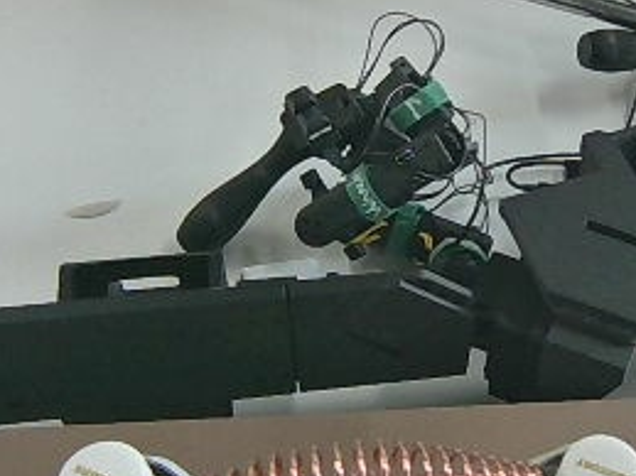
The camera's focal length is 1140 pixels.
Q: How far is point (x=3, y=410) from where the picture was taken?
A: 0.658 m
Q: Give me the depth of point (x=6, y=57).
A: 0.893 m
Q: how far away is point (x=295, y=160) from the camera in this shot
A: 0.746 m
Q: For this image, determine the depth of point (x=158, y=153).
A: 0.841 m
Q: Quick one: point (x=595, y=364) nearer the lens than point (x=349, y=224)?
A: yes
